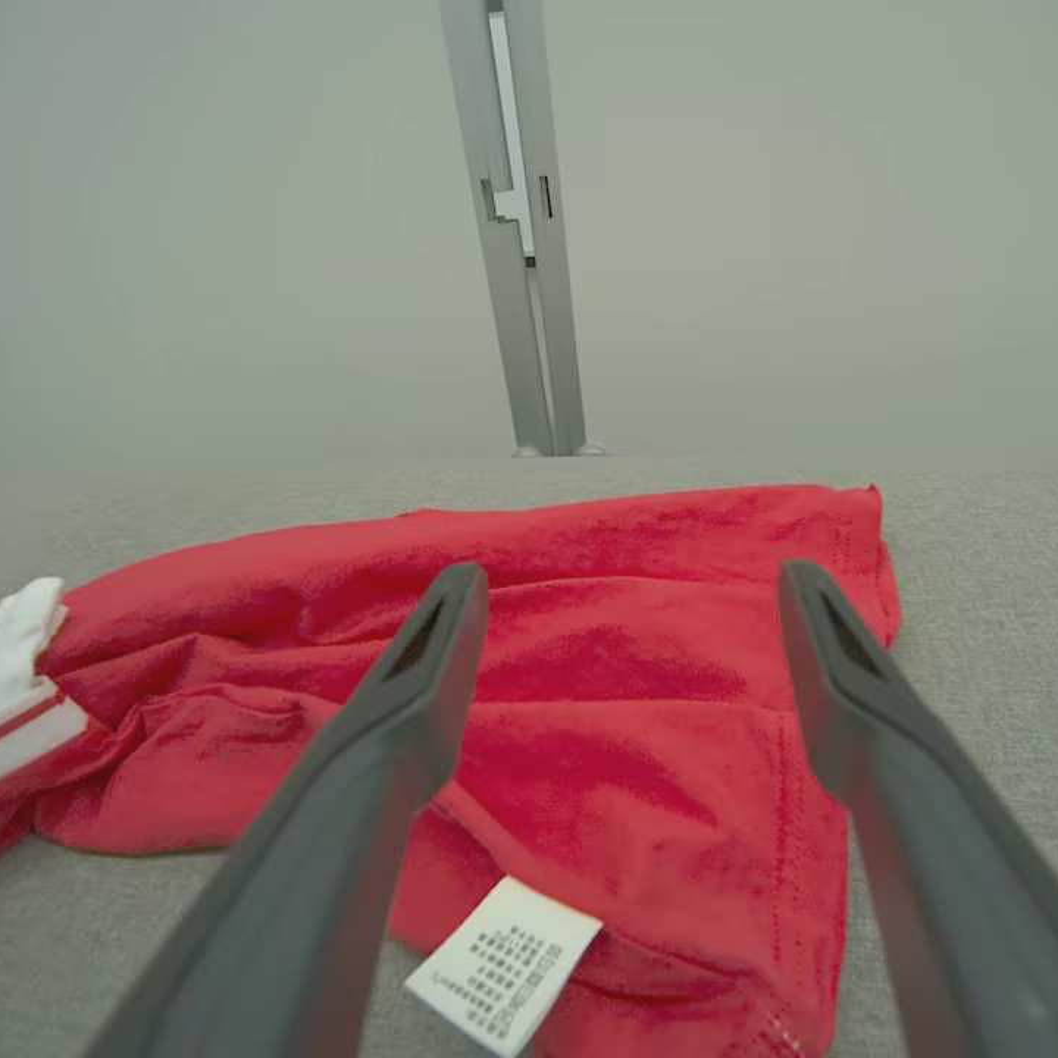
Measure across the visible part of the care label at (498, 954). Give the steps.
Physical size ≈ 2.6 cm
Edge pixels: (459, 926), (558, 997)
Size in the image = √((558 - 459)² + (997 - 926)²) = 122 px
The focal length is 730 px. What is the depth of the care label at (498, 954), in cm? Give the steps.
Depth = focal length × physical size / size in the image = 730 × 2.6 / 122 = 15.6 cm
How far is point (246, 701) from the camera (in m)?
0.227
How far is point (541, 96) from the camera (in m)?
0.617
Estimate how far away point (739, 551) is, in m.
0.296
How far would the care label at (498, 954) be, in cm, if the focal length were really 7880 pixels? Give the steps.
Depth = focal length × physical size / size in the image = 7880 × 2.6 / 122 = 167.9 cm
